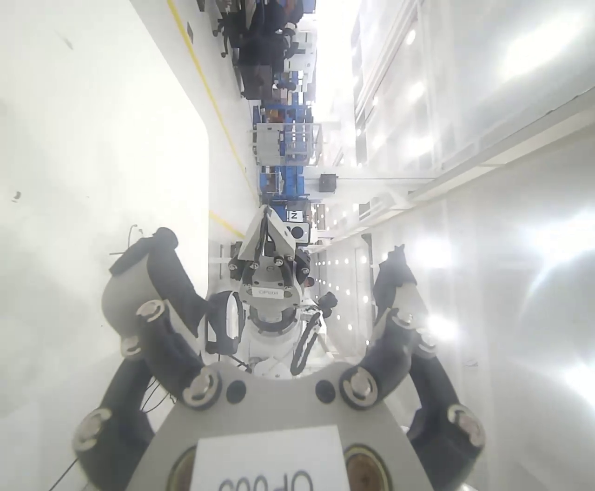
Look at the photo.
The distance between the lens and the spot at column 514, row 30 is 2.38m.
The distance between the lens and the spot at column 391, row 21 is 4.53m.
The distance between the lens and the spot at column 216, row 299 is 1.97m.
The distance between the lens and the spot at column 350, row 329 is 6.65m.
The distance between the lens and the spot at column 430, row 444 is 0.07m.
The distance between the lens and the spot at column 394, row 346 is 0.08m.
